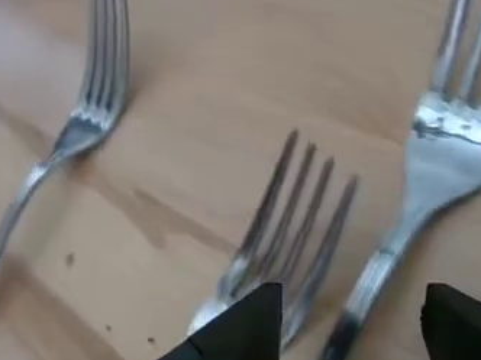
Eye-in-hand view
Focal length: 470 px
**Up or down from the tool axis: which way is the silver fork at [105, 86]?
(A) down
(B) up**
B

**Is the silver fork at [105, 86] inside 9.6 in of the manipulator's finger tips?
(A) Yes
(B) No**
A

